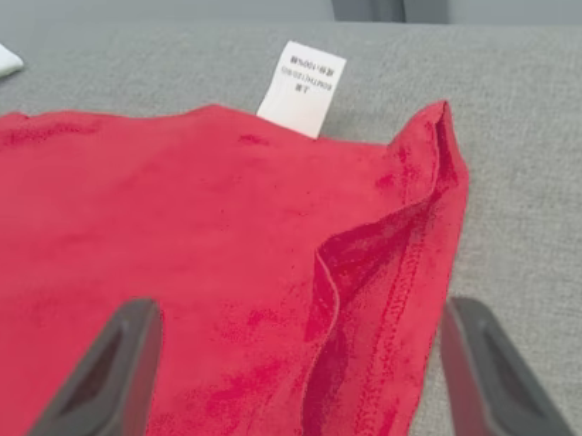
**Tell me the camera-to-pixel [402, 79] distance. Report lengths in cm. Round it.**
30 cm

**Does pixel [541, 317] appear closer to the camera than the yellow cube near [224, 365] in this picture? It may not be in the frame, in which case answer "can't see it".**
can't see it

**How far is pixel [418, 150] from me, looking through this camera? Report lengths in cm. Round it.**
24 cm

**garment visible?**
yes

